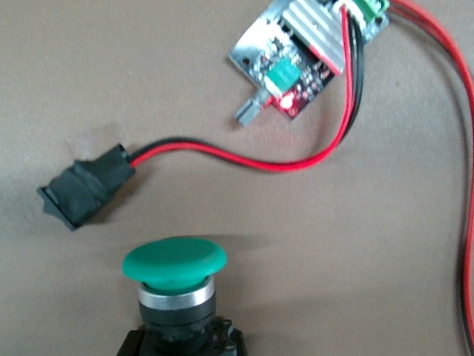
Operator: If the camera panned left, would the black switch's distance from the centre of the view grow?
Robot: no
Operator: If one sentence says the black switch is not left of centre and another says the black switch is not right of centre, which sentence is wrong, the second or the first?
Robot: the first
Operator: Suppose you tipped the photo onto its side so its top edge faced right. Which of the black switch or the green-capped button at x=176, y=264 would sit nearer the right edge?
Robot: the black switch
